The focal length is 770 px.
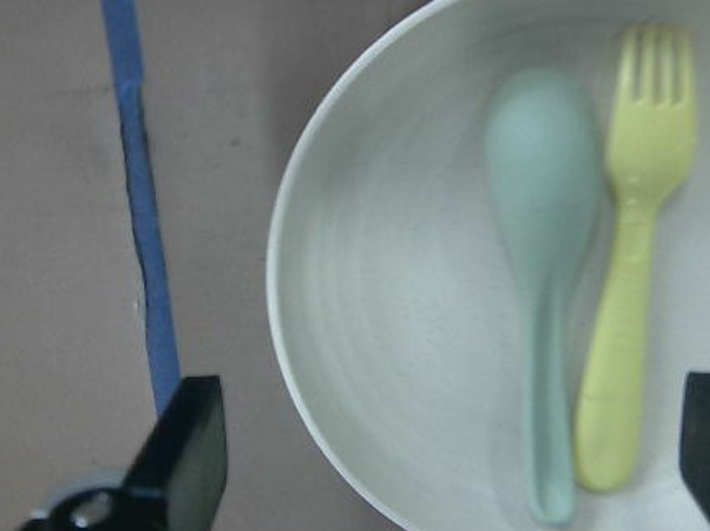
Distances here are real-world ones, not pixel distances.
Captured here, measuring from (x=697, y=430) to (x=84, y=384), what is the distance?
0.21 metres

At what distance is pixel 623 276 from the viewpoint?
0.803ft

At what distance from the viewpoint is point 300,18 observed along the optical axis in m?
0.23

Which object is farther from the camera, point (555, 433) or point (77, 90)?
point (555, 433)

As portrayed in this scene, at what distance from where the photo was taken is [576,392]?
0.890ft

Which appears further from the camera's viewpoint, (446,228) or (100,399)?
(100,399)

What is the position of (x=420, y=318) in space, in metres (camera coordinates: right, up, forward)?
(0.023, -0.018, 0.265)

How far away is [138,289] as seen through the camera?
263mm

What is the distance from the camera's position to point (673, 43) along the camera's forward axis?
223mm

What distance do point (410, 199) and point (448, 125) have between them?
1.07 inches

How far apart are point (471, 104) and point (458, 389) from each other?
10.1 centimetres

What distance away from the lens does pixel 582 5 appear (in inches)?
8.93

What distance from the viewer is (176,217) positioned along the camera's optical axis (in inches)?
10.04

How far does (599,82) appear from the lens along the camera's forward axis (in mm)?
238

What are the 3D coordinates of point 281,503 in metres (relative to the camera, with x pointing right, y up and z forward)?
(-0.027, -0.087, 0.290)

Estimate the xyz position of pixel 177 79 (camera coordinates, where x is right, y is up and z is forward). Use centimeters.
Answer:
(-5.6, 5.8, 24.1)

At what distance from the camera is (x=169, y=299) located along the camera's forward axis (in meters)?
0.27

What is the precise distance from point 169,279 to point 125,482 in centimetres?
15.3

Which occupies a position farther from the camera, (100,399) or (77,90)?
(100,399)

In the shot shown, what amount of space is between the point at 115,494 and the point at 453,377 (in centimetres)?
17.6

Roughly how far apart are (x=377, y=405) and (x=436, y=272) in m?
0.05
